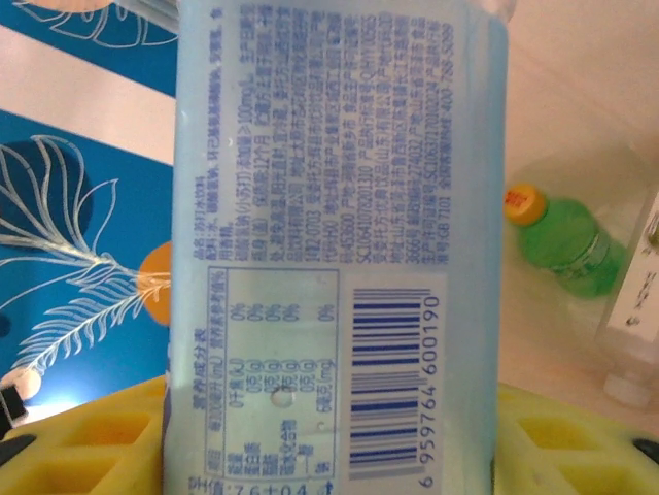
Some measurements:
Point (582, 28) appears at a camera distance of nine inches.
The camera is separated from point (15, 184) by twenty-two inches.
As the crow flies, point (157, 107) to point (249, 112) is twenty-six inches.
